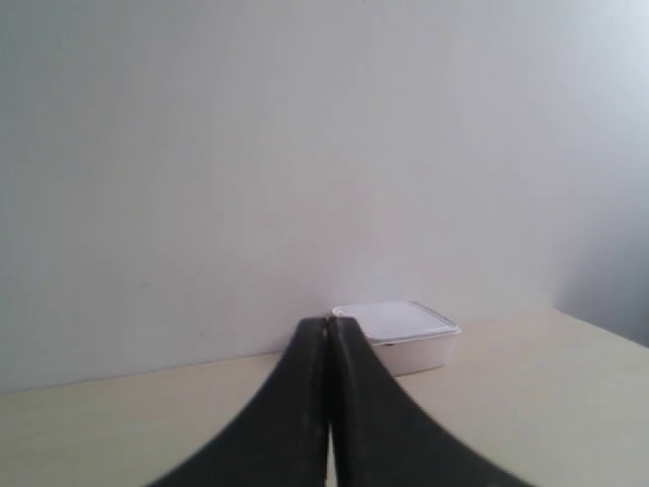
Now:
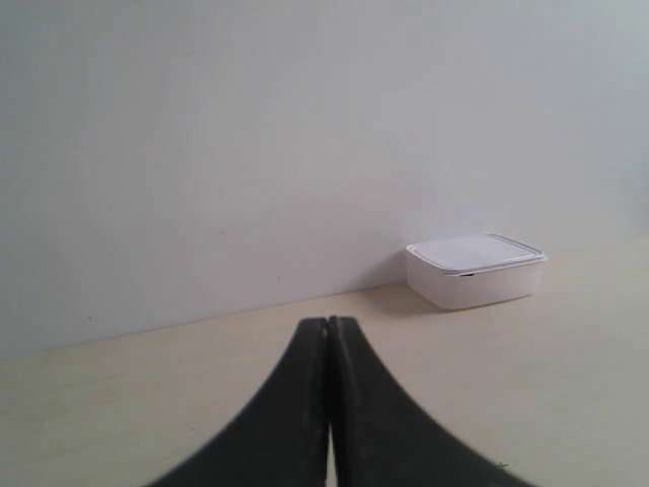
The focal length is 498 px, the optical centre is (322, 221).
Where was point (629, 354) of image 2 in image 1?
[527, 433]
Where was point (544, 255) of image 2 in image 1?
[457, 327]
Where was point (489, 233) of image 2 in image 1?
[409, 301]
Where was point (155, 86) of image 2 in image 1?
[93, 134]
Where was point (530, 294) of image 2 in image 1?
[443, 365]
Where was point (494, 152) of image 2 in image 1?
[419, 225]
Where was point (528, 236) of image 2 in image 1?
[445, 306]
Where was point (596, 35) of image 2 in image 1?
[515, 129]
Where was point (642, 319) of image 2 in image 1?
[540, 397]
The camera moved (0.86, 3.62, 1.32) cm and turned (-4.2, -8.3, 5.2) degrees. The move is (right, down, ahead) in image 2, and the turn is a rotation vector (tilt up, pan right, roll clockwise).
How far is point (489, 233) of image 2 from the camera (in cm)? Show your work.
In image 1: (409, 301)
Lens distortion: small
Without the rotation = (409, 301) rotated by (4.2, 8.3, -5.2) degrees = (490, 254)
Shift in y = 254 - 233 = 21 px
Pixels from centre = 254 - 221 = 33 px
Depth = (focal length · move down - pixels from centre · move ahead) / shift = (498 · 3.62 - 33 · 1.32) / 21 = (1802.76 - 43.56) / 21 = 1759.2 / 21 = 83.8 cm
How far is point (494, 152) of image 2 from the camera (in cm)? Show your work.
In image 1: (419, 225)
Lens distortion: small
Without the rotation = (419, 225) rotated by (4.2, 8.3, -5.2) degrees = (495, 175)
Shift in y = 175 - 152 = 23 px
Pixels from centre = 175 - 221 = -46 px
Depth = (focal length · move down - pixels from centre · move ahead) / shift = (498 · 3.62 - (-46) · 1.32) / 23 = (1802.76 - (-60.72)) / 23 = 1863.48 / 23 = 81.0 cm
